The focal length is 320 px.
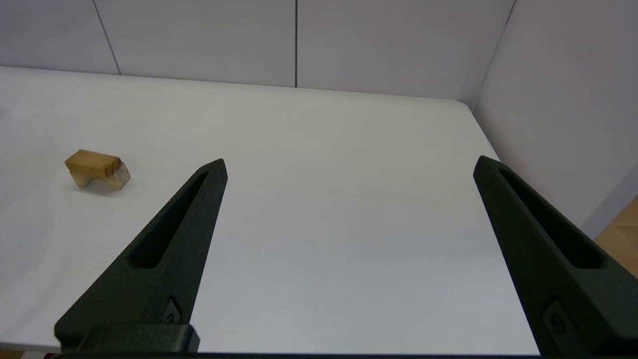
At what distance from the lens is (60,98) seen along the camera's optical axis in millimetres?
634

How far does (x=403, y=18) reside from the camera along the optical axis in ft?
1.922

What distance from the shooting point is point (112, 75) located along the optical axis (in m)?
0.718

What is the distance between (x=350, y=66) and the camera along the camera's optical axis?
2.157 ft

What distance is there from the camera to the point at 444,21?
23.11 inches

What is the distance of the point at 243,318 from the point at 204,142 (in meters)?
0.325

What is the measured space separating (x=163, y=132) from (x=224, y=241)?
0.939 feet

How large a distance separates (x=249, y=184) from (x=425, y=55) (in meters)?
0.437

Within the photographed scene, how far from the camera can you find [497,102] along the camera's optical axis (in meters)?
0.610

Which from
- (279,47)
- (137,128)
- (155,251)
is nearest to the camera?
(155,251)

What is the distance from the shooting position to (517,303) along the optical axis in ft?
1.100

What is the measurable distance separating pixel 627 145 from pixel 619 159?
0.64 inches

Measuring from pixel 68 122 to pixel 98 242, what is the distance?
0.331 meters

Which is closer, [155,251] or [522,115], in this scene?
[155,251]

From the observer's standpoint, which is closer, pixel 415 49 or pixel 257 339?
pixel 257 339

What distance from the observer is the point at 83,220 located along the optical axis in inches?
15.52

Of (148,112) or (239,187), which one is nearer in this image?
(239,187)

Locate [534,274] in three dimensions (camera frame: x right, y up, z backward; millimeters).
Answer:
(58, -25, -87)

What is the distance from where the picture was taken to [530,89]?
0.509 m

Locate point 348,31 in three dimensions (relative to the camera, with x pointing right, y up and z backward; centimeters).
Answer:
(5.5, 29.0, -60.7)

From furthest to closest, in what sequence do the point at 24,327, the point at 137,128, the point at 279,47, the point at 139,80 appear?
the point at 139,80 > the point at 279,47 > the point at 137,128 > the point at 24,327

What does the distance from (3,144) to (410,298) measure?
0.651m

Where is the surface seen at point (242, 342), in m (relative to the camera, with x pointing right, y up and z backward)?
(-0.069, -0.144, -0.291)
